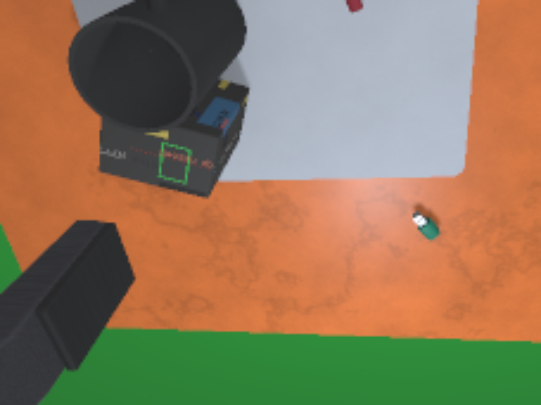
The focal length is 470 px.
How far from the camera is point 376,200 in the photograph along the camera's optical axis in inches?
16.53

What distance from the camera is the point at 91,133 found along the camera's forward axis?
1.430 feet

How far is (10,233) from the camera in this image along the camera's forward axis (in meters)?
0.524

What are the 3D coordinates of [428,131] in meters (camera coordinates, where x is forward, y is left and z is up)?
(0.367, -0.132, 0.059)

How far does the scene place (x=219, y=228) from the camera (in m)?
0.474

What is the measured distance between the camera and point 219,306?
0.540m

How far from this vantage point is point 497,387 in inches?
64.94

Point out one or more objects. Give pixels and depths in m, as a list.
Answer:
- mug (148, 65): 0.340 m
- box (179, 148): 0.323 m
- plug (425, 226): 0.411 m

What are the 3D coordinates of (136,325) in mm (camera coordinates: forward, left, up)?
(580, 134, -129)

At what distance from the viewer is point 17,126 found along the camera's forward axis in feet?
1.463

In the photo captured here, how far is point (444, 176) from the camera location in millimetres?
389
